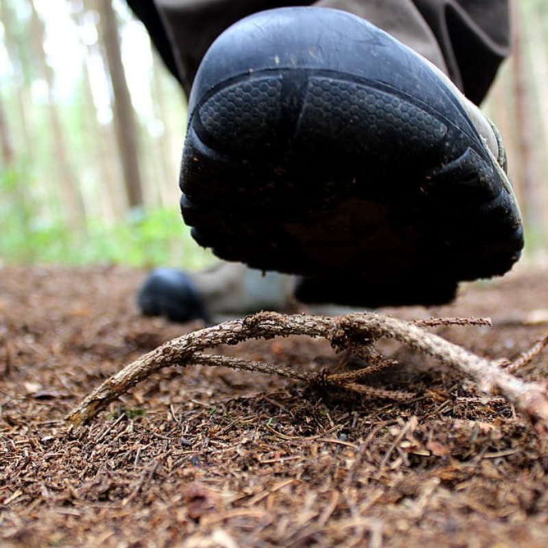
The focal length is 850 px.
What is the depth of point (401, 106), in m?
0.28
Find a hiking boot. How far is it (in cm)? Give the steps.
Position in the image: (344, 163)
Edge pixels: (196, 78), (514, 259)
Apparent size = √((514 - 196)² + (259 - 78)²) = 366 px
Actual size ≈ 12.0 cm
Depth = focal length · actual size / apparent size = 850 · 12.0 / 366 = 27.9 cm
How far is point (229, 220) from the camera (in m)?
0.29
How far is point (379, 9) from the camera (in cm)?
28.8
